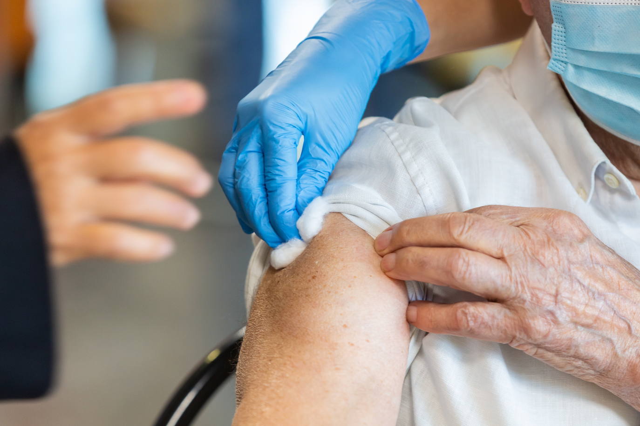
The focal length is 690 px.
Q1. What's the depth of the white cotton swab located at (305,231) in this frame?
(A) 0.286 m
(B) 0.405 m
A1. (B)

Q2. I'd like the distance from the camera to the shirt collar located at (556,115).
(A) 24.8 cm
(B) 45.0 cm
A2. (B)

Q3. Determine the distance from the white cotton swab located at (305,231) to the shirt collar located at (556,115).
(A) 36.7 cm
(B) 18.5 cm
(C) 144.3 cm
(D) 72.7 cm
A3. (B)

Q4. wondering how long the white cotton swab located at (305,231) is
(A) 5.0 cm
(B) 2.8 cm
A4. (A)

